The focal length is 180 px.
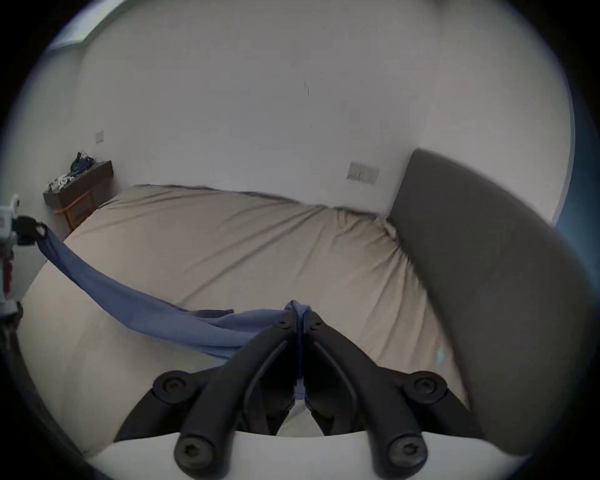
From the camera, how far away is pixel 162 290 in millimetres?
432

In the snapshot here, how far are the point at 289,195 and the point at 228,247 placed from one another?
54.8 centimetres

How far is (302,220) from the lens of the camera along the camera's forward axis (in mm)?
874

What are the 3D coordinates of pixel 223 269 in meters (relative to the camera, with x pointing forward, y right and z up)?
(0.549, -0.252, -0.096)

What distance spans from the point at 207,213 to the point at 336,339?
0.886m

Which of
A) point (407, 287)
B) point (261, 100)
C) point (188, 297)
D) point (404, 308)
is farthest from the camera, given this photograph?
point (261, 100)

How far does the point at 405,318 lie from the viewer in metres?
0.483

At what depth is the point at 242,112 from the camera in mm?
751

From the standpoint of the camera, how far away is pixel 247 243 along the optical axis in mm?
672

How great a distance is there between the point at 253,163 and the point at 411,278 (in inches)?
39.09

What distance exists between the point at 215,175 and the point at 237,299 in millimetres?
835

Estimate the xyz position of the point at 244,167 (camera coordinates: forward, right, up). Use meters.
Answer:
(0.945, -0.323, 0.423)

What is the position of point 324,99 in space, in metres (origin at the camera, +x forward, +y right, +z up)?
(0.704, 0.123, 0.706)

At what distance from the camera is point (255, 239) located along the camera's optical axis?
2.302ft

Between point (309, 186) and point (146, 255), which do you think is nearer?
point (146, 255)

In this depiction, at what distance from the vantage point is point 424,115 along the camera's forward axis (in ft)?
2.193

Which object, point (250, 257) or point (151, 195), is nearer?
point (250, 257)

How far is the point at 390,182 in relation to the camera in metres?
0.945

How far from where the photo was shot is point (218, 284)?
1.644 feet

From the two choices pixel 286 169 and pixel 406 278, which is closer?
pixel 406 278

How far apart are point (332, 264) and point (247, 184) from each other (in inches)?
27.91

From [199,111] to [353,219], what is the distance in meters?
1.099

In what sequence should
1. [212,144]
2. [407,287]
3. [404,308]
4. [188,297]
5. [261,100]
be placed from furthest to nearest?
[212,144]
[261,100]
[407,287]
[404,308]
[188,297]
